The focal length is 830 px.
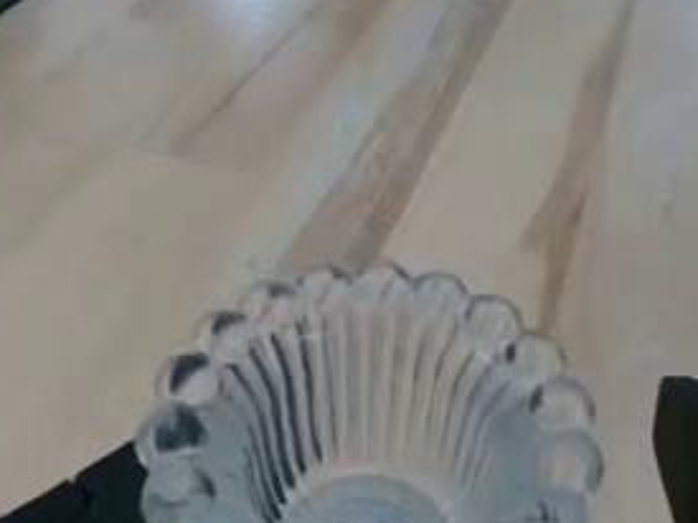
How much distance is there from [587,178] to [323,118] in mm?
85

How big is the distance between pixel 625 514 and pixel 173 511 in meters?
0.116

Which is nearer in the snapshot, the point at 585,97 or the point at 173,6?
the point at 585,97

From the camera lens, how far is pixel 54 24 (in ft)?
1.039

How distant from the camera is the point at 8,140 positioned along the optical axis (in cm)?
25.9

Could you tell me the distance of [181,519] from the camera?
7.2 cm

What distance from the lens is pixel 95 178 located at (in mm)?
244

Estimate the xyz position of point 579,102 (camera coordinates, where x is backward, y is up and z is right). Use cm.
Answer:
(-27.2, 5.3, 7.7)

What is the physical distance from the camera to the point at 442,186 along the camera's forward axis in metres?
0.239

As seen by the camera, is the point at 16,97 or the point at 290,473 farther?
the point at 16,97

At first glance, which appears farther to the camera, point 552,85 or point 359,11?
point 359,11

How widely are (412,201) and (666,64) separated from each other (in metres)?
0.123

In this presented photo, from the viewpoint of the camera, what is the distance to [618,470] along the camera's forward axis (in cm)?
16.8

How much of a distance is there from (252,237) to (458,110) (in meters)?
0.088

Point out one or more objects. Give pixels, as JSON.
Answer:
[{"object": "clear holder", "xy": [369, 473]}]

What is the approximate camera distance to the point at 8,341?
0.197 metres

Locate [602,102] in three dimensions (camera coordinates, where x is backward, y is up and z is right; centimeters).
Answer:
(-27.2, 5.3, 8.5)

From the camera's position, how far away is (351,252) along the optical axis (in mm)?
218
